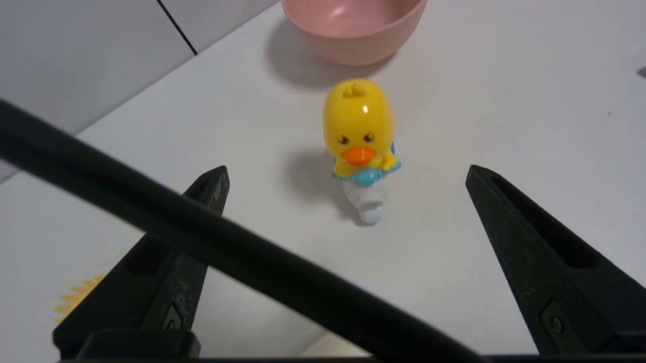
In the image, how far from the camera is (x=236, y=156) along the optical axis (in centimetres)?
35.4

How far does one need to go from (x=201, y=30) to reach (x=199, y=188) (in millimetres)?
386

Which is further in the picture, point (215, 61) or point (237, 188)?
point (215, 61)

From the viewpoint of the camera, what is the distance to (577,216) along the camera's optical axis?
0.855 feet

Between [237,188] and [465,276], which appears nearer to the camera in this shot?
[465,276]

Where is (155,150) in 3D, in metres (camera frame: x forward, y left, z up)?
(0.381, 0.197, 0.039)

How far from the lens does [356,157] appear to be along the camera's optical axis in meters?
0.22

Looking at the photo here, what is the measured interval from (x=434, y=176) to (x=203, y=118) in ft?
0.88

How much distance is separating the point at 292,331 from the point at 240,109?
0.812 ft

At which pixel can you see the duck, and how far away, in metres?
(359, 132), 0.208 metres

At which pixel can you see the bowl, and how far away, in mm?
(353, 25), 387 mm

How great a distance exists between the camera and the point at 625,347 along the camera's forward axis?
0.202ft

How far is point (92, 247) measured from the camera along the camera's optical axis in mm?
343

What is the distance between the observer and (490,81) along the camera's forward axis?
328 millimetres

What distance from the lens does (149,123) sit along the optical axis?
40.2 cm

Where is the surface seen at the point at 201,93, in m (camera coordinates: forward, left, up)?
(0.405, 0.151, 0.113)

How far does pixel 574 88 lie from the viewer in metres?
0.31

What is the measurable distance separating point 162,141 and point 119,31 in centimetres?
12.9

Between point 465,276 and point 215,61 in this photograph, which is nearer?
point 465,276
